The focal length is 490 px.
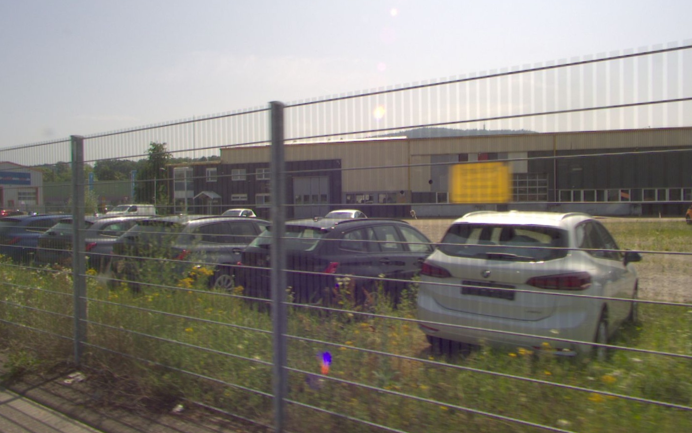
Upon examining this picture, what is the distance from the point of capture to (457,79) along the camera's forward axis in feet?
7.95

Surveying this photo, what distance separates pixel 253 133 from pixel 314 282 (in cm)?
241

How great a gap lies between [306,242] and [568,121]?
1.59 metres

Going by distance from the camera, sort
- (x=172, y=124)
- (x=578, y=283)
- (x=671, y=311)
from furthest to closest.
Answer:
1. (x=671, y=311)
2. (x=578, y=283)
3. (x=172, y=124)

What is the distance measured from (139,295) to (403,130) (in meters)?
5.42

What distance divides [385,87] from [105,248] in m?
3.02

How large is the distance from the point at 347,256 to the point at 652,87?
166cm

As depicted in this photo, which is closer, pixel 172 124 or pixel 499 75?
pixel 499 75

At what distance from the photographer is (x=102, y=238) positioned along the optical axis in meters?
4.35

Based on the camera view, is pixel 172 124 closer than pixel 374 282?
Yes

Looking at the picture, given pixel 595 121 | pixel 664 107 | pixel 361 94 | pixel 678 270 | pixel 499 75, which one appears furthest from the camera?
pixel 678 270

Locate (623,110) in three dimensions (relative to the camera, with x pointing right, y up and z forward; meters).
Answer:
(1.21, 0.44, 2.10)

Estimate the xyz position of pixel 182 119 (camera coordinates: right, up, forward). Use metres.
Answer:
(-1.21, 0.69, 3.60)

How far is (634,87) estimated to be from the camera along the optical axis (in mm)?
2007

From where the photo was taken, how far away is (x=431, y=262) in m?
4.98

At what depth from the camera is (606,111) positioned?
2.04 meters

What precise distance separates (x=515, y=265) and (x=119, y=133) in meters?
3.64

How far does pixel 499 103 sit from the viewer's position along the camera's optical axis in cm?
231

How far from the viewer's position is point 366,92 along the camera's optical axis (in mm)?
2691

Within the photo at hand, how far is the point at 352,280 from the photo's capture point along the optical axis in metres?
5.05

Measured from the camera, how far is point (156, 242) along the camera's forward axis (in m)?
4.25

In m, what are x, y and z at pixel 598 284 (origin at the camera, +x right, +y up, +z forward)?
(2.34, -0.60, 4.51)

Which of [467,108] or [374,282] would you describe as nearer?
[467,108]
